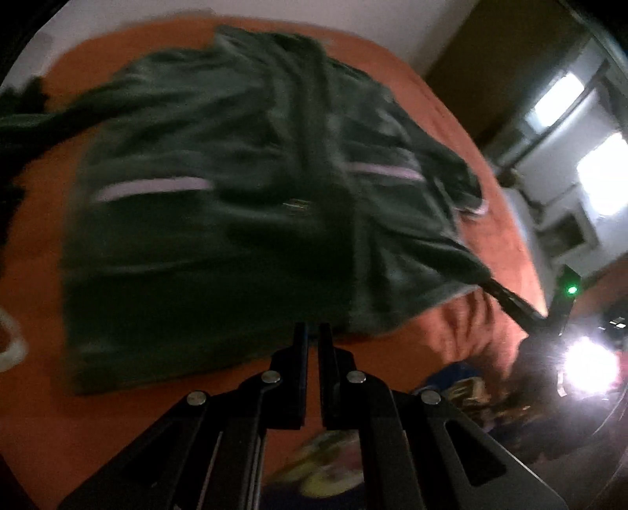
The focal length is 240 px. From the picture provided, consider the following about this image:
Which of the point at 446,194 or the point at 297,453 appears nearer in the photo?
the point at 297,453

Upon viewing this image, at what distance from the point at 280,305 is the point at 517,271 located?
0.487 m

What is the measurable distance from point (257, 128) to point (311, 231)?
15.4cm

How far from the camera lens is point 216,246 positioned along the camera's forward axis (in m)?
0.196

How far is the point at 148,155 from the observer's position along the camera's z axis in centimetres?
19.1

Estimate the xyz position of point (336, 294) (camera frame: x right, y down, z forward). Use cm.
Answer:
(2.1, 2.7, 21.4)

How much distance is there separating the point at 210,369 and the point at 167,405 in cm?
5.6

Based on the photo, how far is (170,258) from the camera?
0.583ft

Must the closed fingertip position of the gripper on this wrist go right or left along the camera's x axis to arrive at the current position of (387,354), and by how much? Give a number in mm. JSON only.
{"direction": "right", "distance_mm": 79}

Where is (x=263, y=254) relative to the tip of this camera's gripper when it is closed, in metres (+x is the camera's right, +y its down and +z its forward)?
(-0.042, -0.043, 0.077)

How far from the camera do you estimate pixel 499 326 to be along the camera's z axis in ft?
0.957

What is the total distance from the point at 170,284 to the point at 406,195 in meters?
0.271

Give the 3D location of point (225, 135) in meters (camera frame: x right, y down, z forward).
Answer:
(-0.101, -0.151, 0.242)

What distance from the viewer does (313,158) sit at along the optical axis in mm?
249

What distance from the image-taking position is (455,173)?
1.038 ft

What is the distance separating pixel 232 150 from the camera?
9.34 inches

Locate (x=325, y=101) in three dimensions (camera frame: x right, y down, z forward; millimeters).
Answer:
(20, -241, 302)

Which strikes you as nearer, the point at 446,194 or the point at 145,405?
the point at 145,405

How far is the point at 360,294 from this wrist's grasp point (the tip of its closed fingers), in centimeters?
9.7

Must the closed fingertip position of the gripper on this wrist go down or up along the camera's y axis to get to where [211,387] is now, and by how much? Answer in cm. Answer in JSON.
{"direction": "down", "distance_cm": 7.0}

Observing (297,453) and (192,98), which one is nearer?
(297,453)

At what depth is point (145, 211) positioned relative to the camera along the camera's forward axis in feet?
0.567

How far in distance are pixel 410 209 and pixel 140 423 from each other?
360 millimetres

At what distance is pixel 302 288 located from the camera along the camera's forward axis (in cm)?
21.0

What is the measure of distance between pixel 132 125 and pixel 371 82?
42.9 cm
